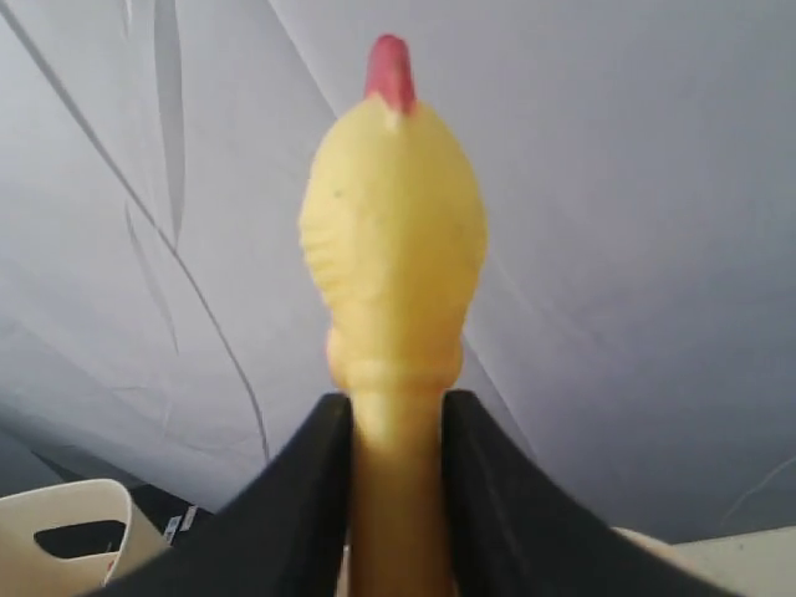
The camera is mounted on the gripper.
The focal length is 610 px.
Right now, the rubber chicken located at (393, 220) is 46 mm from the gripper tips.
